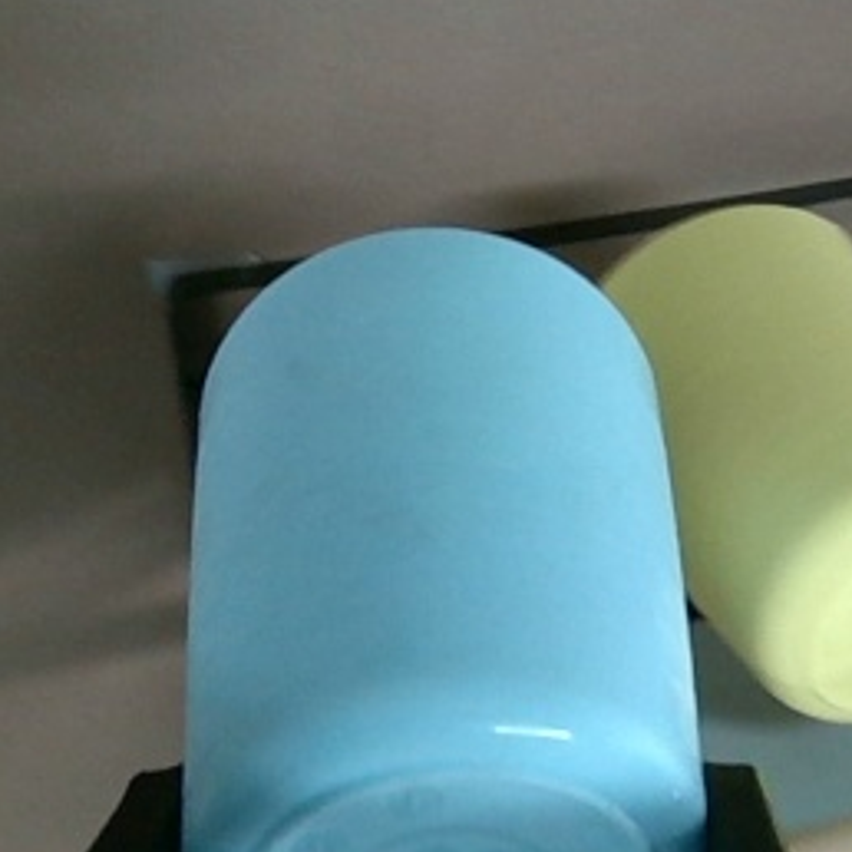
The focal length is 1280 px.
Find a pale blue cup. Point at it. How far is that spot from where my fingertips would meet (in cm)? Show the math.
Where the fingertips would meet: at (451, 825), depth ~ 16.4 cm
Pale blue cup: at (444, 790), depth ~ 12.4 cm
Forward = object depth - fingertip depth = 12.4 - 16.4 = -4.0 cm
Right of the fingertips ~ 0.2 cm
Down from the fingertips ~ -1.9 cm
Distance = sqrt(forward**2 + right**2 + down**2) = sqrt((-4.0)**2 + 0.2**2 + (-1.9)**2) = 4.4 cm
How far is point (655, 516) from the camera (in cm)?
16.4
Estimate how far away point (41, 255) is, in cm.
31.0
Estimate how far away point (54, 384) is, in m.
0.323
